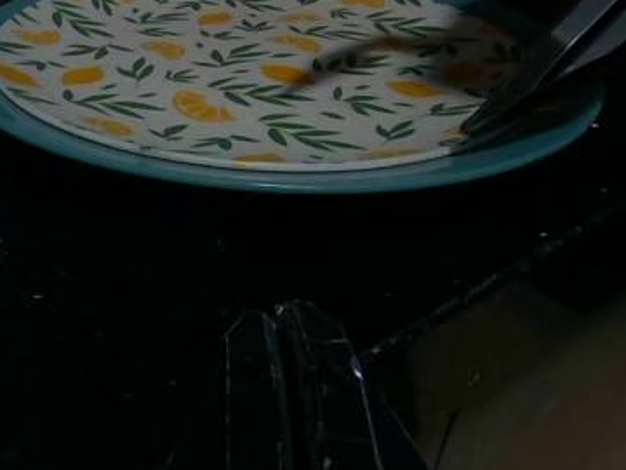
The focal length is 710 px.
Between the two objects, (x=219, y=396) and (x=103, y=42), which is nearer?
(x=219, y=396)

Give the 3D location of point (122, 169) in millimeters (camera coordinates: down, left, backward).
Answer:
(-16, 47, -169)

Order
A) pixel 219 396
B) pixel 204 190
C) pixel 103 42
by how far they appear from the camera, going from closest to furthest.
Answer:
pixel 219 396 → pixel 204 190 → pixel 103 42

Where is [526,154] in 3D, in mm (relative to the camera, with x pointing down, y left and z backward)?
(-21, -55, -190)

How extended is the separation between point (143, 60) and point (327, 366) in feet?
0.637

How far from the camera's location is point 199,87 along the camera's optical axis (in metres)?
0.234

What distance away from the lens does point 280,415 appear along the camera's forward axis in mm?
78

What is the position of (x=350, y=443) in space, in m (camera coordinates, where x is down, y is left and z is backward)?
(0.022, -0.004, -0.074)

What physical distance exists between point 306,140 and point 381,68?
68 mm

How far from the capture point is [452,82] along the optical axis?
0.256 metres

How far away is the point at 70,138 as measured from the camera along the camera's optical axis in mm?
181

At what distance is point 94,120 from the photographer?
0.656 feet

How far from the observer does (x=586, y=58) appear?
203 millimetres

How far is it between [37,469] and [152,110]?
0.128 metres

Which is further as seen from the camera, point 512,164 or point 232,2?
point 232,2

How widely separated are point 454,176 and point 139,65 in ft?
0.408

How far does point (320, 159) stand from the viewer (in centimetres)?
19.8

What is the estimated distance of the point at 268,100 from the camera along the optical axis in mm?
232

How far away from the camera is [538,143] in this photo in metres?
0.197

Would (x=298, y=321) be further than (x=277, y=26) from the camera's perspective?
No

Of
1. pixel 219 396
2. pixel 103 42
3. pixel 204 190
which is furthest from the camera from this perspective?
pixel 103 42

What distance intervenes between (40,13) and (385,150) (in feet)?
0.509

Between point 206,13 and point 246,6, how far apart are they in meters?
0.020
